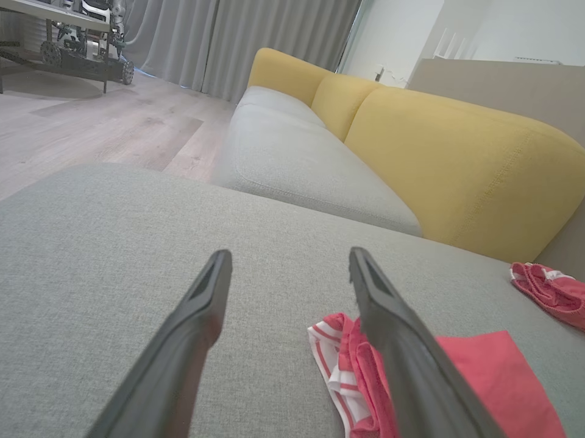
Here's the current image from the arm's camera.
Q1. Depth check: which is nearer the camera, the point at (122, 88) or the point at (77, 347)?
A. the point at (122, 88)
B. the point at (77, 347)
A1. B. the point at (77, 347)

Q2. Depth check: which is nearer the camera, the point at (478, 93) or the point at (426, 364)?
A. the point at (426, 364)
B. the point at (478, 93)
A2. A. the point at (426, 364)

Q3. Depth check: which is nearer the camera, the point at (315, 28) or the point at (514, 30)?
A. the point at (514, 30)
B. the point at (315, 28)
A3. A. the point at (514, 30)

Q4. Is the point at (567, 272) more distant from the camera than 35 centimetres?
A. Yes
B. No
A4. A. Yes

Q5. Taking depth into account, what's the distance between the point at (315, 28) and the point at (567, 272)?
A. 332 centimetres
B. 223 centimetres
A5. A. 332 centimetres

